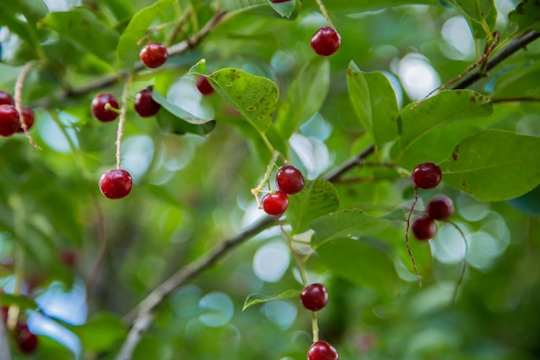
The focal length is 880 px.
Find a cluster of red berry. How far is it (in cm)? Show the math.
Location: (435, 205)
Edge pixels: (430, 162), (430, 237)
Apparent size = 237 - 162 = 75 px
Physical size ≈ 2.3 cm
Depth = focal length * physical size / apparent size = 880 * 2.3 / 75 = 27.0 cm
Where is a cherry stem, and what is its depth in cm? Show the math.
Location: (407, 235)
Edge pixels: (414, 186), (420, 287)
Apparent size = sqrt((420 - 414)^2 + (287 - 186)^2) = 101 px
Physical size ≈ 2.7 cm
Depth = focal length * physical size / apparent size = 880 * 2.7 / 101 = 23.5 cm
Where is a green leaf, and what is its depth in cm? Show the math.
Location: (440, 114)
Edge pixels: (401, 131), (484, 96)
Apparent size = sqrt((484 - 401)^2 + (131 - 96)^2) = 90 px
Physical size ≈ 2.5 cm
Depth = focal length * physical size / apparent size = 880 * 2.5 / 90 = 24.4 cm
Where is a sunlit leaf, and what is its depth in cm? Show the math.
Location: (267, 298)
Edge pixels: (244, 302), (299, 292)
Apparent size = sqrt((299 - 244)^2 + (302 - 292)^2) = 56 px
Physical size ≈ 1.5 cm
Depth = focal length * physical size / apparent size = 880 * 1.5 / 56 = 23.6 cm
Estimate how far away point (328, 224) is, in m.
0.24
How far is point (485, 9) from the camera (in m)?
0.24
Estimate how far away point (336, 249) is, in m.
0.28
